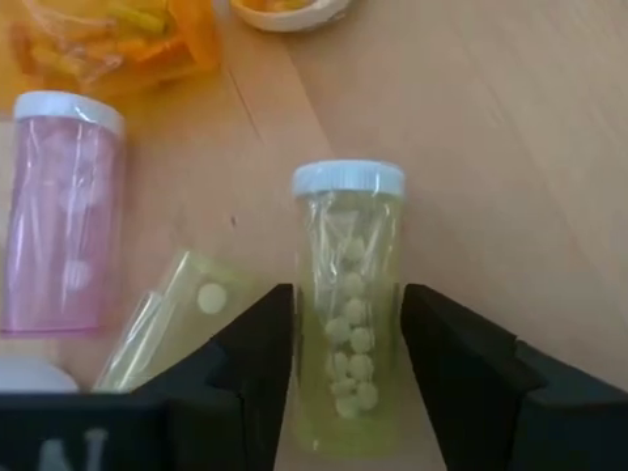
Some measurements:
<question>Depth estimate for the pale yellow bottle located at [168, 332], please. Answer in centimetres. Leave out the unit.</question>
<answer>11.8</answer>
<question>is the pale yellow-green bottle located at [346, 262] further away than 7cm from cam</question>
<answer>Yes.</answer>
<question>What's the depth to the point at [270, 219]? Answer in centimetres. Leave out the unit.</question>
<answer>11.9</answer>
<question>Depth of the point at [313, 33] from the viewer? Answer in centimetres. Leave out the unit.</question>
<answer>12.7</answer>
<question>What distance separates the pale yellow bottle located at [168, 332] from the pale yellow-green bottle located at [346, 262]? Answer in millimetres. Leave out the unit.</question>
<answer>56</answer>
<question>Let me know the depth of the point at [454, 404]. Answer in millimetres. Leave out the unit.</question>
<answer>81</answer>
